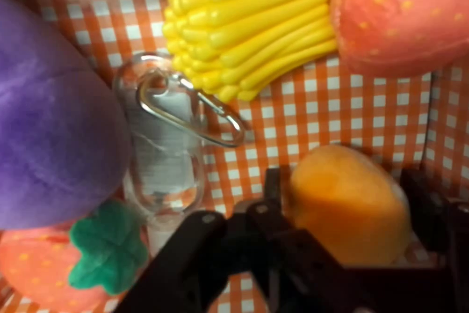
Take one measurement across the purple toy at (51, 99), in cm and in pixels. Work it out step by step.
Real size ~ 7.7 cm
Opposite edges: (51, 24), (51, 225)
Size in pixels = 225 - 24 = 201 px
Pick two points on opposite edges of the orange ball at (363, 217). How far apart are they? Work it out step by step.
Real size ~ 5.7 cm
Opposite edges: (298, 163), (404, 251)
Size in pixels = sqrt((404 - 298)**2 + (251 - 163)**2) = 138 px
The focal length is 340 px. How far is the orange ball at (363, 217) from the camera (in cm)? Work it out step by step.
Depth = focal length * real size / size in pixels = 340 * 5.7 / 138 = 14.0 cm
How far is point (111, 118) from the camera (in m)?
0.140
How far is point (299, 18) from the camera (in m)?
0.128
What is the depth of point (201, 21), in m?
0.124
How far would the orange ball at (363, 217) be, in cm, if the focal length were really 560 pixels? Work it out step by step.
Depth = focal length * real size / size in pixels = 560 * 5.7 / 138 = 23.1 cm
